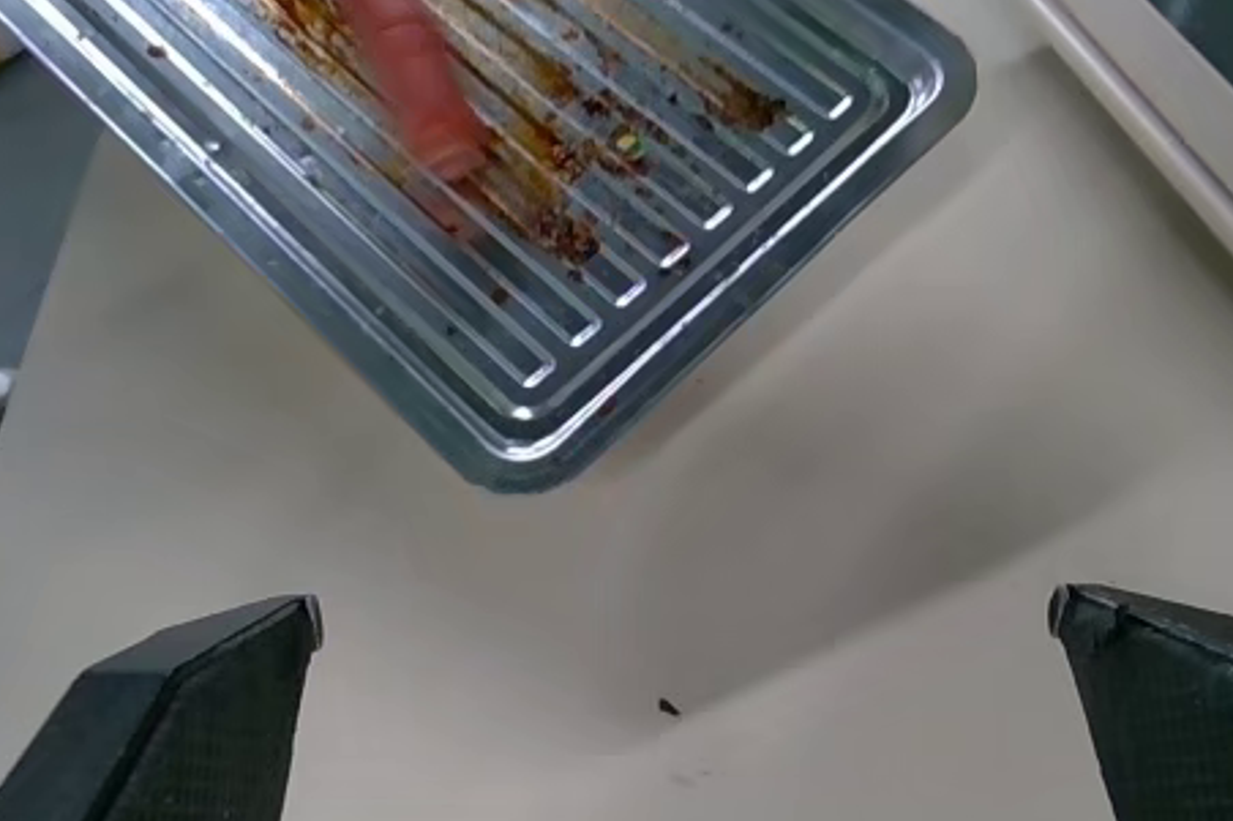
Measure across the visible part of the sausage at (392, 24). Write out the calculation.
True size ≈ 1.5 cm
Opposite edges: (359, 40), (426, 9)
Size in the image = √((426 − 359)² + (40 − 9)²) = 74 px
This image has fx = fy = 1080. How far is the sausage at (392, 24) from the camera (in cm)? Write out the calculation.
Distance = focal length × true size / size in the image = 1080 × 1.5 / 74 = 21.9 cm
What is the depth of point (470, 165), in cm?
22.5
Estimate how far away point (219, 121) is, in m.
0.23
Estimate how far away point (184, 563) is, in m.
0.22
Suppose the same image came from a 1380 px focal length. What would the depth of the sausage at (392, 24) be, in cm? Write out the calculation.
Distance = focal length × true size / size in the image = 1380 × 1.5 / 74 = 28.0 cm
